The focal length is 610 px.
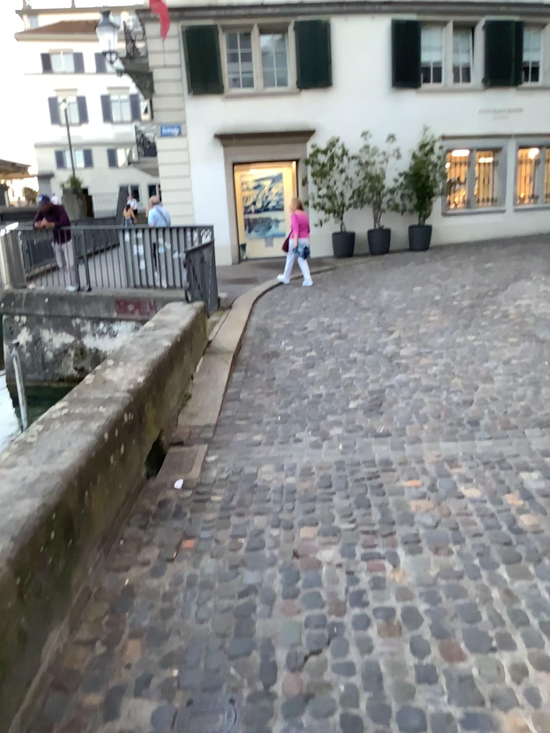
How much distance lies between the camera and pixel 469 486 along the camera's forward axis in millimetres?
3295

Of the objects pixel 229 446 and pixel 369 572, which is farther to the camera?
pixel 229 446

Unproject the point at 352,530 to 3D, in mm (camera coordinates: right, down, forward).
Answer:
(384, 838, 2967)

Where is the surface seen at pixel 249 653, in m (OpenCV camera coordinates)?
(-0.09, 1.06, 2.19)

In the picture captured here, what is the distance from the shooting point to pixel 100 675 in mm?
2131

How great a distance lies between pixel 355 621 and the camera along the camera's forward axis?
2312mm

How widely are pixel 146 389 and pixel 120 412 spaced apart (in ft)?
2.22

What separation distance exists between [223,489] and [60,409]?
3.38 ft

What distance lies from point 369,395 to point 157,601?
112 inches

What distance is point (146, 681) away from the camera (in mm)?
2096

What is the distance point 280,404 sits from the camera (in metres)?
4.98

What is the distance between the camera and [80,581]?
8.32 ft

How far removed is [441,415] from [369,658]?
2.54 metres

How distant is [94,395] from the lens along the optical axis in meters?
3.49

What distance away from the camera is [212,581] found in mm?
2660

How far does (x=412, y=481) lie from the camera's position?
3422 mm

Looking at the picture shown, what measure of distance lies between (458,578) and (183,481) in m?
1.80

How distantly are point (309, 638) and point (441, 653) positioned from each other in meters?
0.47

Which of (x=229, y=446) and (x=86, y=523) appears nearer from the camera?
(x=86, y=523)

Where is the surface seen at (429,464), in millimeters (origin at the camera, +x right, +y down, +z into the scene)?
(932, 630, 3625)
